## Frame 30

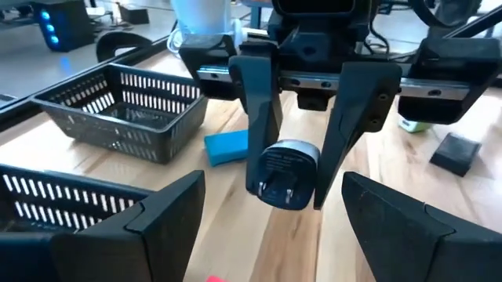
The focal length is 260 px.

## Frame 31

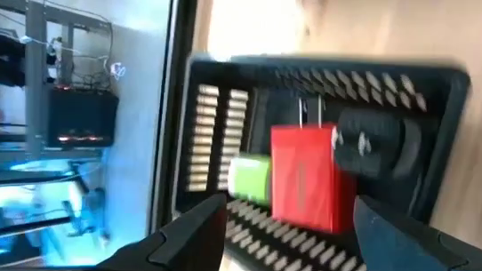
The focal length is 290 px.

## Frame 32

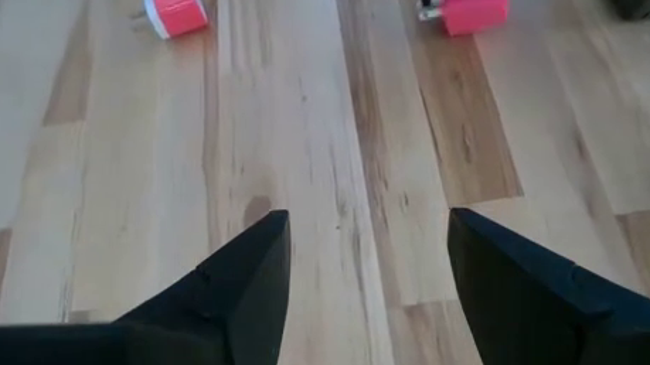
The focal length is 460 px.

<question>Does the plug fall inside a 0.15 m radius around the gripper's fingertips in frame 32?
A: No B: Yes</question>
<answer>A: No</answer>
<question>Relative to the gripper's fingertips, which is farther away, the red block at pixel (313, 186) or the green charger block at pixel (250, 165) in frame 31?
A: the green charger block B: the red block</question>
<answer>A: the green charger block</answer>
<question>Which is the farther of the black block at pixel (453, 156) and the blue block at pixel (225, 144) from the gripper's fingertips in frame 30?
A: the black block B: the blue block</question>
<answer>A: the black block</answer>
